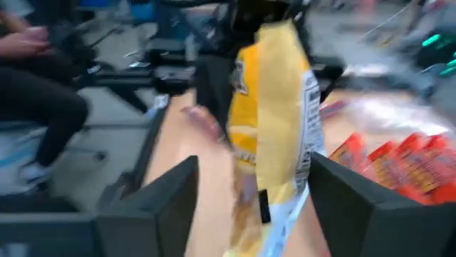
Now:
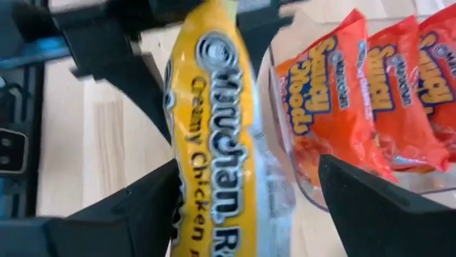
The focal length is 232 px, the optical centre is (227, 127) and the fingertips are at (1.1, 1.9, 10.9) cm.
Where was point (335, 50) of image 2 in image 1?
[347, 151]
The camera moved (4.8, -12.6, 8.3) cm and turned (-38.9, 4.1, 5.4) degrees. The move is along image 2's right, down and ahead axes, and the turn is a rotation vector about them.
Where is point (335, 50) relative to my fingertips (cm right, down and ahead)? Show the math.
Same point in image 1: (347, 151)
Lens distortion: small
With the camera's turn undone = (347, 151) rotated by (38.9, -4.1, -5.4) degrees = (341, -35)
Parallax in y = -35 - 50 = -85 px
Pixels from centre = -35 - 127 = -162 px
Depth = (focal length × move down - pixels from centre × move ahead) / parallax = (232 × (-12.6) - (-162) × 8.3) / (-85) = (-2923.2 - (-1344.6)) / (-85) = -1578.6 / (-85) = 18.6 cm
Right of the camera ≈ 8.8 cm
Down from the camera ≈ -6.3 cm
From the fingertips = (right, down, depth) - fingertips = (8.8, -6.3, 18.6) - (1.1, 1.9, 10.9) = (7.7, -8.2, 7.7) cm
Is that point where the fingertips would close? no
